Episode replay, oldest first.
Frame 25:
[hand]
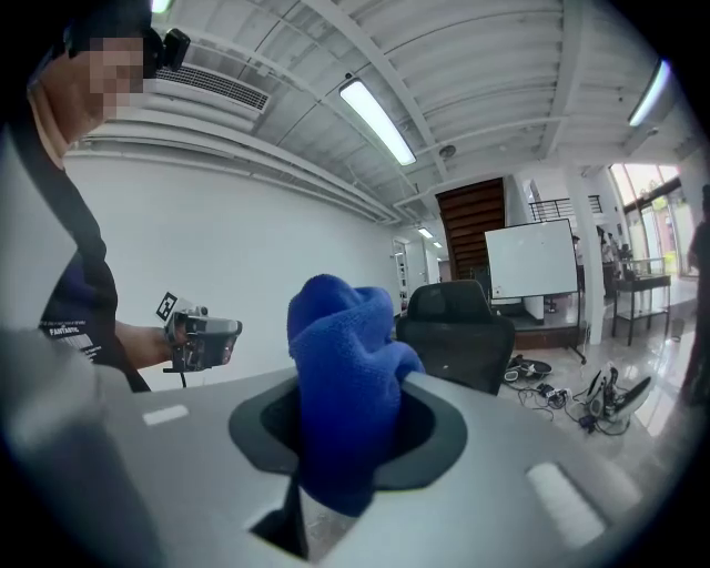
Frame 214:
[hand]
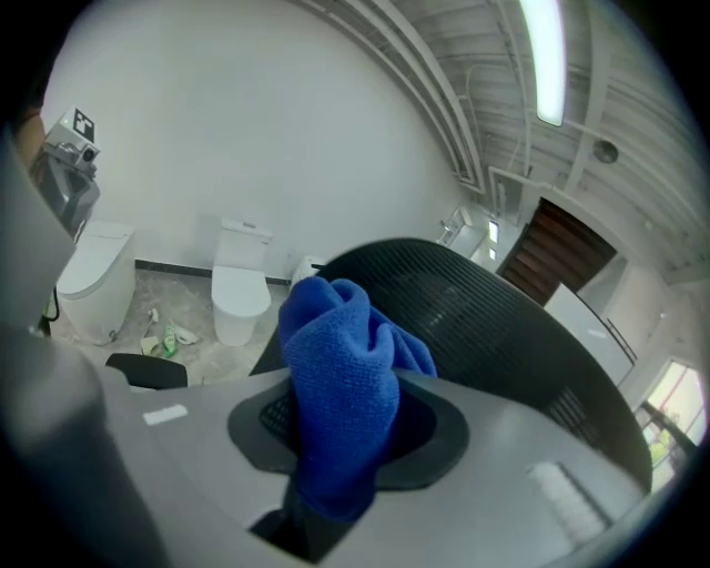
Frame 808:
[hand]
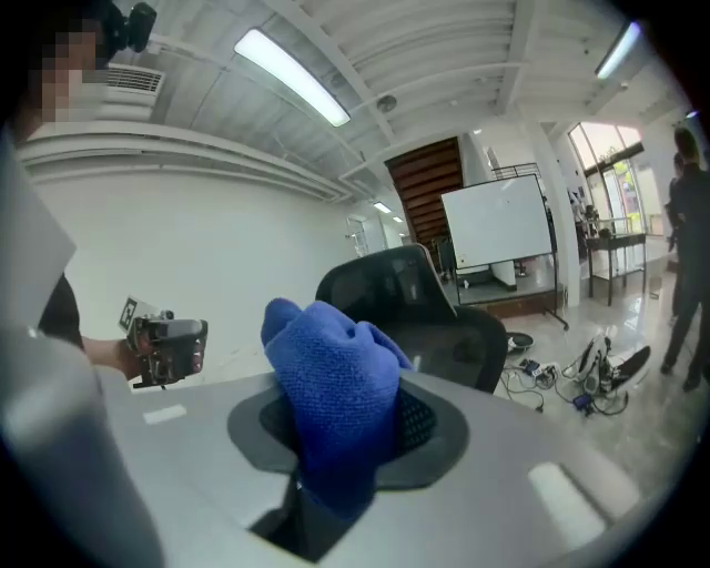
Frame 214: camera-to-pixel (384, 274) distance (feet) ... 0.4
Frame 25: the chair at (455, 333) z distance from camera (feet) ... 2.1
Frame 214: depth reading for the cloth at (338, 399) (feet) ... 0.2
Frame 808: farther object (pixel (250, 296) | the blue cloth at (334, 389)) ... pixel (250, 296)
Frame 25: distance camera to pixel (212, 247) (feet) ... 4.2
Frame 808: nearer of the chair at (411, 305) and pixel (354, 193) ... chair at (411, 305)
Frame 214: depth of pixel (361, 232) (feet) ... 6.7
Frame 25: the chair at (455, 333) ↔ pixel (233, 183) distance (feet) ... 7.5
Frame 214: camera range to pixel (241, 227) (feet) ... 3.2
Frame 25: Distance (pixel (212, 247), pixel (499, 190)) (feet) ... 14.0
